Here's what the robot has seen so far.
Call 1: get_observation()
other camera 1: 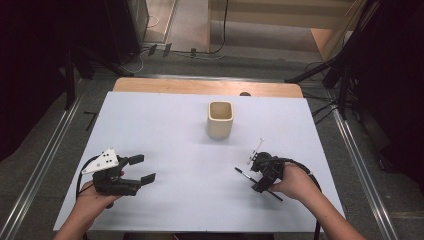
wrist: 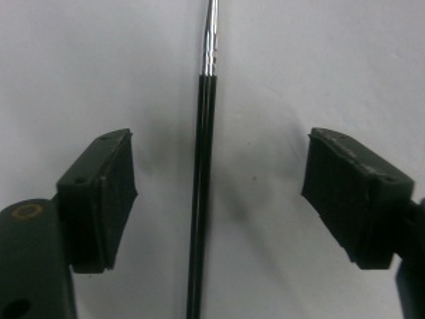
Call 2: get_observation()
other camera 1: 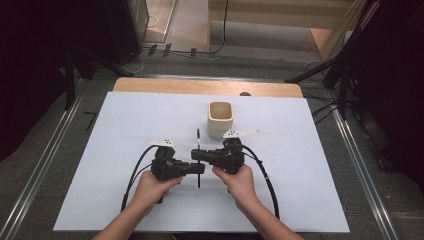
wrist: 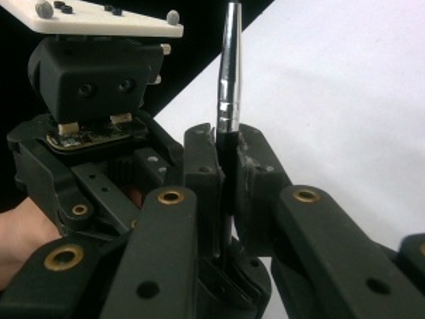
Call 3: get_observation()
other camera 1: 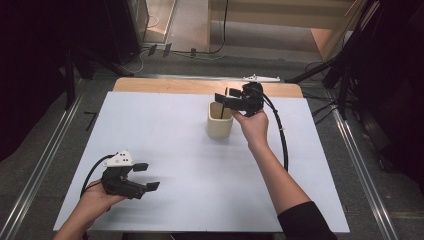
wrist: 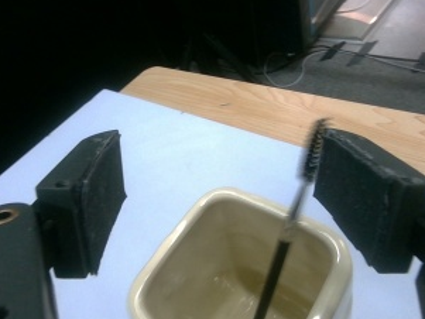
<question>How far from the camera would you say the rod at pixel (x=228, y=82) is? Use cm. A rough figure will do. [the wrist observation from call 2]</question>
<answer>10</answer>
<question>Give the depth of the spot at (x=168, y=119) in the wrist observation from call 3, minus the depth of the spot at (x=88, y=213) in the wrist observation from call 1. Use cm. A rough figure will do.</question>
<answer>35</answer>
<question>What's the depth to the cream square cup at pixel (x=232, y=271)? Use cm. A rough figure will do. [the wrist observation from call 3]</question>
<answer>22</answer>
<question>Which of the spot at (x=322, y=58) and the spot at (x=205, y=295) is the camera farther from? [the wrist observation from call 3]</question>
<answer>spot at (x=322, y=58)</answer>
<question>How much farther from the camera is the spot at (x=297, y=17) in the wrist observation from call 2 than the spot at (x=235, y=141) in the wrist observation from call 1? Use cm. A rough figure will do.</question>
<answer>27</answer>
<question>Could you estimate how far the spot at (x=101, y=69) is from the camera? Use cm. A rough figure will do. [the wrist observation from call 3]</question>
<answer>104</answer>
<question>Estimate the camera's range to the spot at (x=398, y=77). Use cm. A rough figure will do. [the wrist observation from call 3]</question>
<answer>137</answer>
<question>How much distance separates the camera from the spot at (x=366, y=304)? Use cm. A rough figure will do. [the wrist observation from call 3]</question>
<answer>21</answer>
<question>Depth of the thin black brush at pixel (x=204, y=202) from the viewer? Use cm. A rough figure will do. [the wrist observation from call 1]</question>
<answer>11</answer>
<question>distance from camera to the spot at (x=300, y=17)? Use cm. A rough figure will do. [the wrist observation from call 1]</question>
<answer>10</answer>
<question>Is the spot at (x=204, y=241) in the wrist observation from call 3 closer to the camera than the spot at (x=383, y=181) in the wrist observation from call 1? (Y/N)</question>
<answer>N.</answer>
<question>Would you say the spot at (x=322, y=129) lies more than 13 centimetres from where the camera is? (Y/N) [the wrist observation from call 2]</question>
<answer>Y.</answer>
